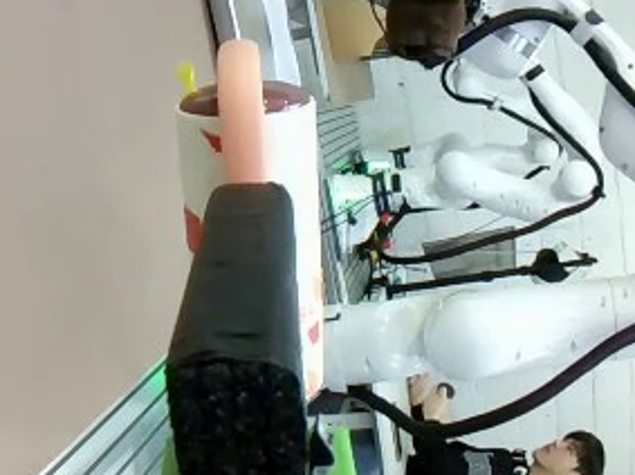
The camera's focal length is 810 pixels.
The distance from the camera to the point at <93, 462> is 0.462 metres.
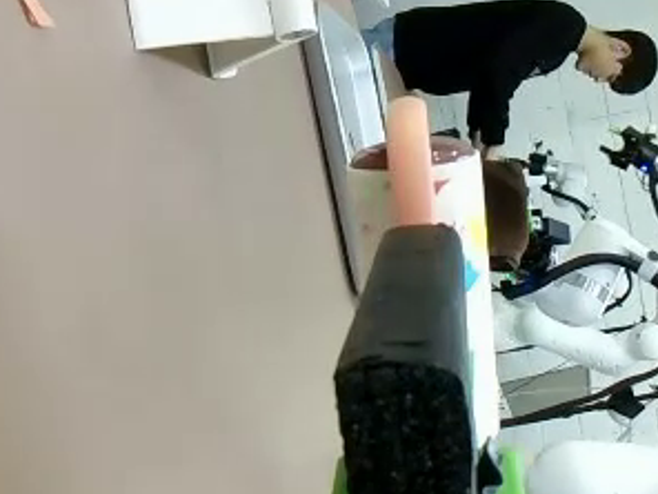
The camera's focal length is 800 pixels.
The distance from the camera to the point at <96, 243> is 0.371 metres.
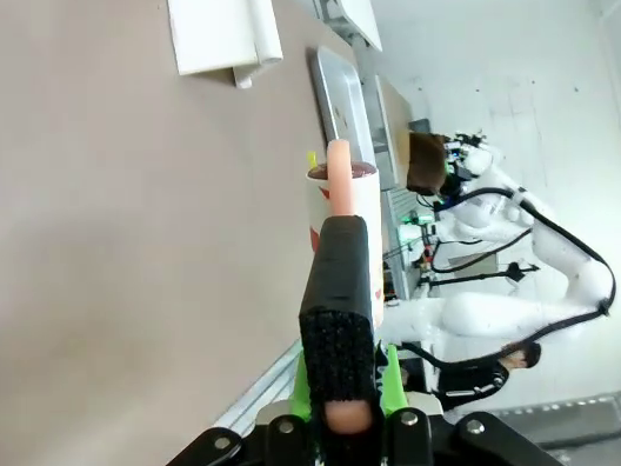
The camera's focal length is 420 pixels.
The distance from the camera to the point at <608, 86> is 3.130 metres.
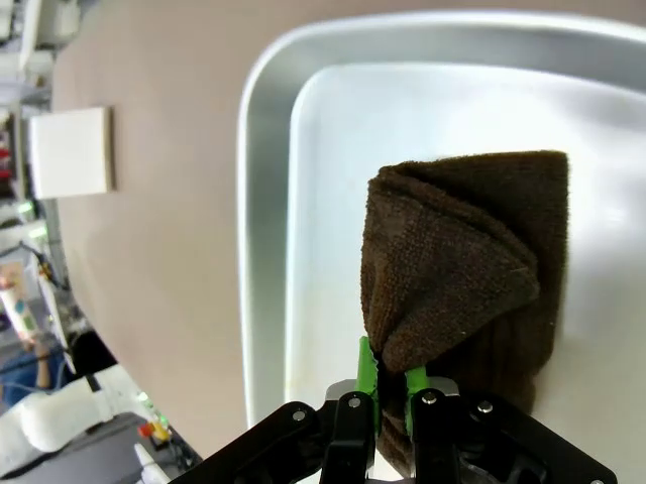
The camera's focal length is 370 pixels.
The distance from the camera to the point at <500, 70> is 0.117 metres.
